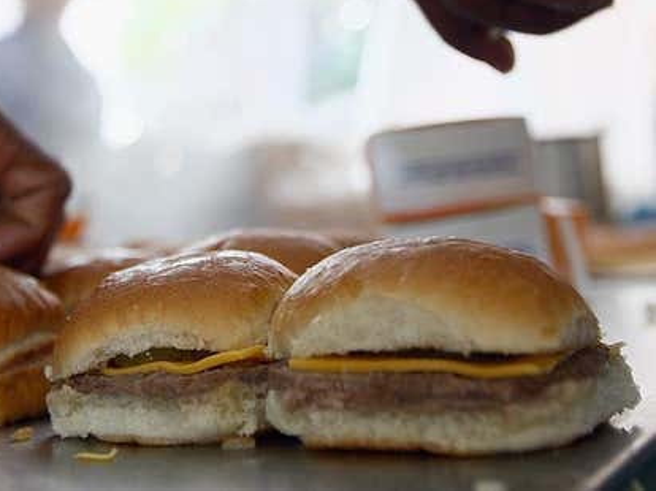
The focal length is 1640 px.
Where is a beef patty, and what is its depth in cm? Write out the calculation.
Position in the image: (425, 387)
Endpoints: (273, 390), (606, 365)
Size in pixels = sqrt((606 - 273)^2 + (390 - 365)^2) = 334 px
Real size ≈ 6.7 cm
Depth = focal length * real size / size in pixels = 1640 * 6.7 / 334 = 32.9 cm
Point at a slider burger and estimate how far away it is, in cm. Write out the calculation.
Position in the image: (441, 353)
Endpoints: (270, 344), (625, 363)
Size in pixels = sqrt((625 - 270)^2 + (363 - 344)^2) = 356 px
Real size ≈ 7.1 cm
Depth = focal length * real size / size in pixels = 1640 * 7.1 / 356 = 32.7 cm
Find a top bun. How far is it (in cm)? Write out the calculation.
Position in the image: (431, 301)
Endpoints: (276, 311), (583, 301)
Size in pixels = sqrt((583 - 276)^2 + (311 - 301)^2) = 307 px
Real size ≈ 6.2 cm
Depth = focal length * real size / size in pixels = 1640 * 6.2 / 307 = 33.1 cm
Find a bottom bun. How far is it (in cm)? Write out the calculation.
Position in the image: (469, 425)
Endpoints: (276, 428), (637, 399)
Size in pixels = sqrt((637 - 276)^2 + (428 - 399)^2) = 362 px
Real size ≈ 7.2 cm
Depth = focal length * real size / size in pixels = 1640 * 7.2 / 362 = 32.6 cm
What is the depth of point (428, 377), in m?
0.328
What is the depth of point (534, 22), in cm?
45.5
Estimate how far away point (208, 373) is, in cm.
35.7
